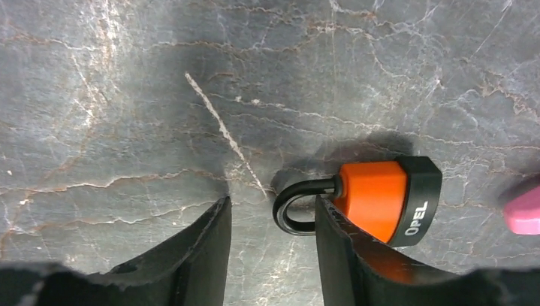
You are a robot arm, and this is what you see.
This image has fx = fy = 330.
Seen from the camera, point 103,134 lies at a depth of 4.9 in.
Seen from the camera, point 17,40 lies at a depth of 4.1 in.
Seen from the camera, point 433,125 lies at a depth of 5.9 in.
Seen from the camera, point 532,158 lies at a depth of 6.8 in.
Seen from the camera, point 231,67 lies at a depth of 4.8 in.
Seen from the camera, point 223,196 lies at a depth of 5.9 in.
